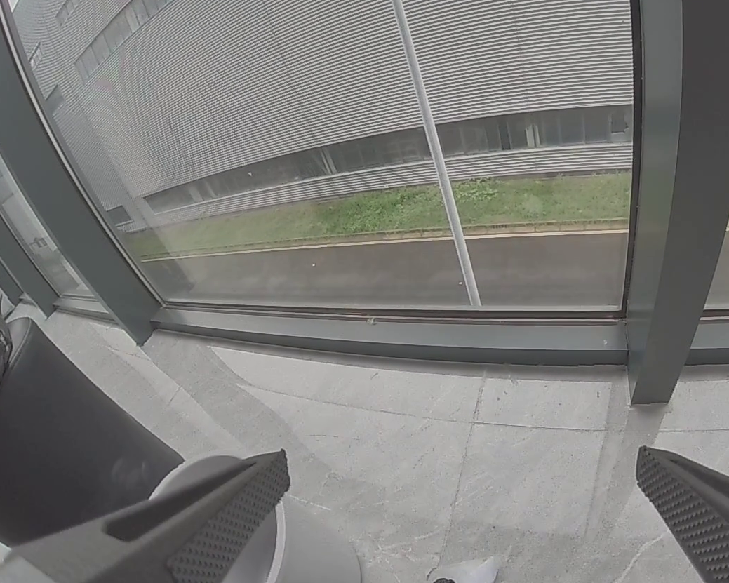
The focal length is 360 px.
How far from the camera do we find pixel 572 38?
0.32 m

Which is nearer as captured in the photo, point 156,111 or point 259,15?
point 259,15

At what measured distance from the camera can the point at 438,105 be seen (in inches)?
17.81

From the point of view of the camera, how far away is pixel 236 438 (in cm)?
76.6

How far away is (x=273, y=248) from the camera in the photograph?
0.81 m

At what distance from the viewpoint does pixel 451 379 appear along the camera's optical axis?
0.66 metres

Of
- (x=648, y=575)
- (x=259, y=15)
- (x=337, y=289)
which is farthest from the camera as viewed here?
(x=337, y=289)

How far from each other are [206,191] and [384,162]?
1.438 ft

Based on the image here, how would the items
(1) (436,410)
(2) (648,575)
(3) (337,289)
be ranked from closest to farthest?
(2) (648,575) < (1) (436,410) < (3) (337,289)

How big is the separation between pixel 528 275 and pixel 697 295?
299 mm

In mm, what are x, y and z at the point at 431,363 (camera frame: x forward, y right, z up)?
(704, 127, -141)

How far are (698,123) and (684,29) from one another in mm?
80

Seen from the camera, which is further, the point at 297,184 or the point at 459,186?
the point at 297,184

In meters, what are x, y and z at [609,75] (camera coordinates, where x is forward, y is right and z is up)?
(0.325, 0.277, 0.259)

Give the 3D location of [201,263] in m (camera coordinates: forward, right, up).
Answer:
(0.991, -0.448, 0.071)

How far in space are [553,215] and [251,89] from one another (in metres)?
0.52

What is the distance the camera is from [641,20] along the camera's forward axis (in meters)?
0.25

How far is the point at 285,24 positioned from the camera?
456mm

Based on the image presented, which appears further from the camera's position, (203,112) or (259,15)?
(203,112)

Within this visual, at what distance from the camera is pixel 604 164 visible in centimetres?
40.0

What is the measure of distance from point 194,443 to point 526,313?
2.548ft

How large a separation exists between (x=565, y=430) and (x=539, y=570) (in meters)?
0.21

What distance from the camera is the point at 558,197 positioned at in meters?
0.46
